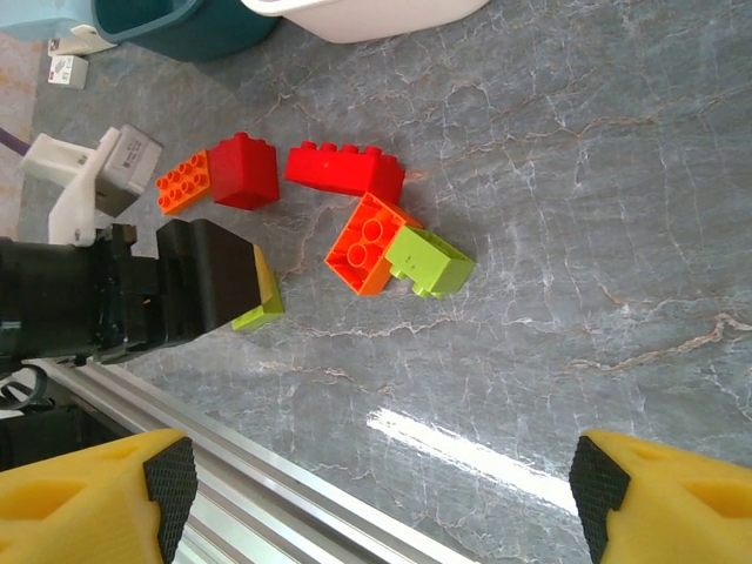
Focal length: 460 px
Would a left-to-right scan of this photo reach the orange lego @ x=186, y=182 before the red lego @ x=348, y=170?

yes

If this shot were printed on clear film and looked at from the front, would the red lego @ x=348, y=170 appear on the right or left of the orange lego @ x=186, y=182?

right

